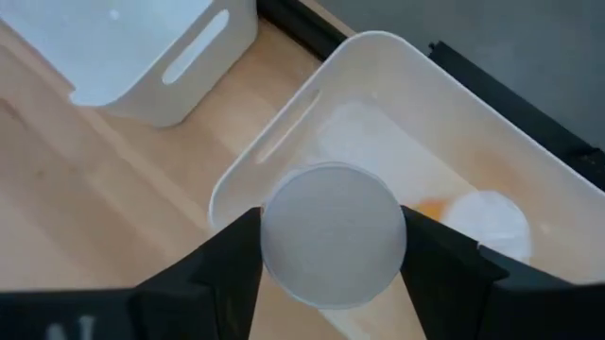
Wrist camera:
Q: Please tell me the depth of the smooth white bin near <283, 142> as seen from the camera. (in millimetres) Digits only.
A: 192
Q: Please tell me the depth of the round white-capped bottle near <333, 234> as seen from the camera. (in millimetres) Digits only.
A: 94
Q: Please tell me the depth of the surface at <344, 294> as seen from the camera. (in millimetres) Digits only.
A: 93
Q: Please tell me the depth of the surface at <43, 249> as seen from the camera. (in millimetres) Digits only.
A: 232
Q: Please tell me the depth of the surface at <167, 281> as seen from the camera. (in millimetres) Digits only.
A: 58
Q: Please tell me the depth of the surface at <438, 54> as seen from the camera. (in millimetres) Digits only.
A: 240
